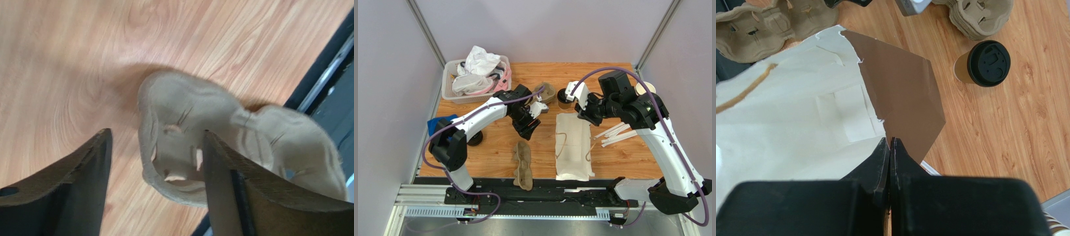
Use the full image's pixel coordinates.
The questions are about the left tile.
gripper advance to level with the pulp cup carrier seen at (245,143): 45 millimeters
the pulp cup carrier seen at (245,143) left or right of hand: Right
